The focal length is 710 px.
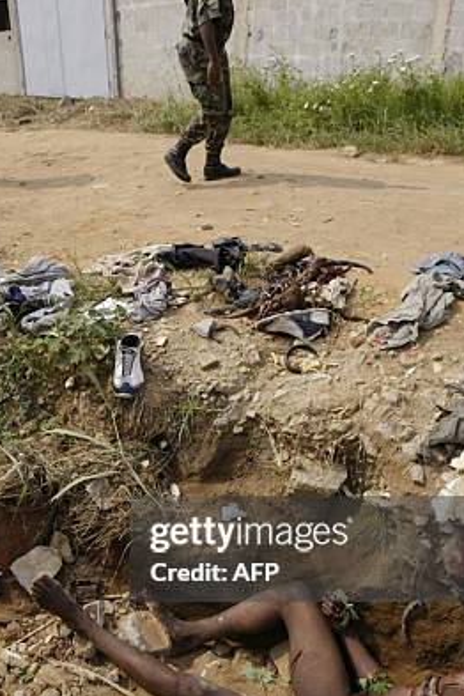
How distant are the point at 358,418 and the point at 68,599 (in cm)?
120

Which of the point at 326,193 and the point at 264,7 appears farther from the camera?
the point at 264,7

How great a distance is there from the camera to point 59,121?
9616mm

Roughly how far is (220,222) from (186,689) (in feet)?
9.20

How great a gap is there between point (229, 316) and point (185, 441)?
647 millimetres

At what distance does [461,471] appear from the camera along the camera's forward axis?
2326 mm

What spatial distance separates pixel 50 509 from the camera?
104 inches

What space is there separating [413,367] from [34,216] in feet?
10.0

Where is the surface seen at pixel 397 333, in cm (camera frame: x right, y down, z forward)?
(65, -5, 278)

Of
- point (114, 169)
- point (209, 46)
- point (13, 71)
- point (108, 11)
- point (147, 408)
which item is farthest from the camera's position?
point (13, 71)

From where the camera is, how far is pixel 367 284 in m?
3.26

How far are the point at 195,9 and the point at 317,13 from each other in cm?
357

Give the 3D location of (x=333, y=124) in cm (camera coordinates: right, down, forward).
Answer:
(98, -215, 692)

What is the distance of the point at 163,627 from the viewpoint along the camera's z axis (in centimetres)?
244

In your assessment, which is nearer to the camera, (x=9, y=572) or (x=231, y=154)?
(x=9, y=572)

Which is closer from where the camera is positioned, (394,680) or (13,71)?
(394,680)

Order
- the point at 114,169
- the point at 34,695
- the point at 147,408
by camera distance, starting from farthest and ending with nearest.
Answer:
the point at 114,169 → the point at 147,408 → the point at 34,695

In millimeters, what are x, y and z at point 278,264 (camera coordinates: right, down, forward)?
(222, -394, 3376)

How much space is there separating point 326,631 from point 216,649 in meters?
0.41

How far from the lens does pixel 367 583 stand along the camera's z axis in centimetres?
241

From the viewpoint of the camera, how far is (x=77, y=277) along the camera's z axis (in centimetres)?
335

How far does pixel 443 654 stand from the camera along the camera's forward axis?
7.65ft

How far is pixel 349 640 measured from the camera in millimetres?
2379
